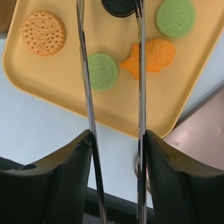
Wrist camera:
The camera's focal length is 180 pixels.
The remaining forward travel before the fingers are even with the round orange cookie at <43, 32> is 11.8 cm.
The lateral offset of the yellow tray at <52, 79> from the gripper fingertips is 8.2 cm left.
Relative to the end effector, the pinkish lid at <220, 126> falls on the right.
In the left-right direction, the round orange cookie at <43, 32> is displaced from the claw by 8.5 cm left.
I need to move sideways to line up with the green cookie at <175, 17>, and the move is 6.3 cm right.
The distance separating the fish-shaped orange cookie at <152, 56> from the fingertips is 10.3 cm.
The remaining forward travel before the fingers are even with the green cookie at <175, 17> is 12.8 cm.
In the pointing direction, the distance still to close between the jaws and the black cookie at <120, 7> is 13.3 cm.
